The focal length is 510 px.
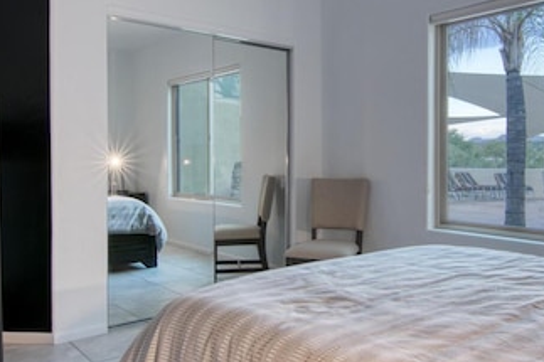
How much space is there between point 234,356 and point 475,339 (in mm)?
604

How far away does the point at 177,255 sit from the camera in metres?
4.05

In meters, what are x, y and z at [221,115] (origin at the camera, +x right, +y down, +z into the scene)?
(-0.38, -0.53, 4.08)

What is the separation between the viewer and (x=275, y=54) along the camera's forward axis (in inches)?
171

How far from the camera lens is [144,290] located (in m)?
3.90

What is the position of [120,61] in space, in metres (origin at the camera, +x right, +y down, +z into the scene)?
(-1.01, -0.82, 3.59)

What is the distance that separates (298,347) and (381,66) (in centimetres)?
312

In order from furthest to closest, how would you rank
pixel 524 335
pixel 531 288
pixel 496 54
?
1. pixel 496 54
2. pixel 531 288
3. pixel 524 335

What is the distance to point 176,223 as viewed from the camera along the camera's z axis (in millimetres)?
4008

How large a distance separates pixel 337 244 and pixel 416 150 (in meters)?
0.92

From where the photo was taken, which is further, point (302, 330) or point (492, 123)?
point (492, 123)

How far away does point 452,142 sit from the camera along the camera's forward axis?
364cm

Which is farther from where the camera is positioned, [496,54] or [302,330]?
[496,54]

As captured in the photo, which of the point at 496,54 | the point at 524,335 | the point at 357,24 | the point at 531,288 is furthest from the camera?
the point at 357,24

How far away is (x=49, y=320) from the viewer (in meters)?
3.36

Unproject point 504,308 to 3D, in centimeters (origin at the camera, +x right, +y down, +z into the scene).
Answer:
(67, 37, 142)

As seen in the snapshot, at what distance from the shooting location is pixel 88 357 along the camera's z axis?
10.2 feet

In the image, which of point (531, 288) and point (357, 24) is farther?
point (357, 24)

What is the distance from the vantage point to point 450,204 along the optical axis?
12.0ft

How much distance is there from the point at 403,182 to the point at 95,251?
2.20 meters

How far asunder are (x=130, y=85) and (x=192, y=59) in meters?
0.53

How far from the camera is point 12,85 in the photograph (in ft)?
10.8

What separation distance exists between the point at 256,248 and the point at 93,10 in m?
2.13
